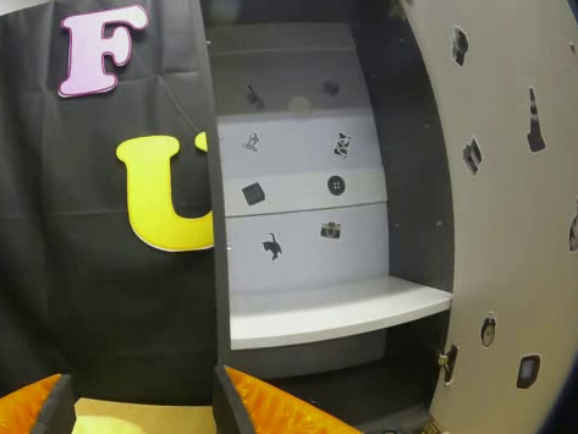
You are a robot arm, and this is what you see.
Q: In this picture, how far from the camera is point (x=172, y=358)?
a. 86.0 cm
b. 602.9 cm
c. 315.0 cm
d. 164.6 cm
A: a
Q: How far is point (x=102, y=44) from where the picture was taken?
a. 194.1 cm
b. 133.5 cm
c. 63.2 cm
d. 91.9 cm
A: d
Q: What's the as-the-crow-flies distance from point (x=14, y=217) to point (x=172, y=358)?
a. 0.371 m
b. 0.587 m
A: b
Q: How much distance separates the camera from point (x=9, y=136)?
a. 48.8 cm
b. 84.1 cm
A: b
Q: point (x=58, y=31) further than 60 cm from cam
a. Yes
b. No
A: a
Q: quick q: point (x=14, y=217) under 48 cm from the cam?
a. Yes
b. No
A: b
